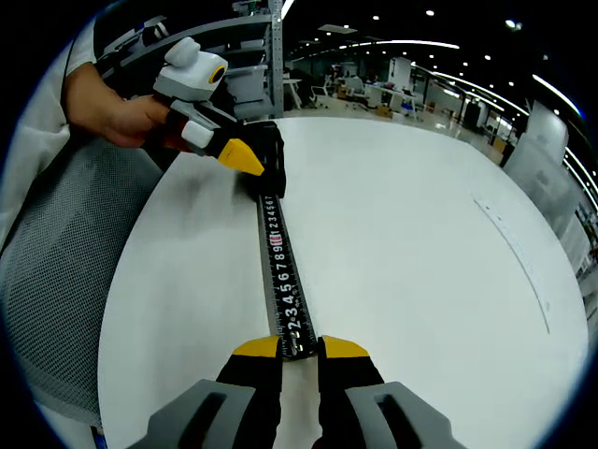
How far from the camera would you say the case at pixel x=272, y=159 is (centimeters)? 22.1
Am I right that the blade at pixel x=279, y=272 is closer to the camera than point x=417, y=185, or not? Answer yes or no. Yes.
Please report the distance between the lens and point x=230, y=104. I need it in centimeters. 87.5
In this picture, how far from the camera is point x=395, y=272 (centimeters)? 16.2
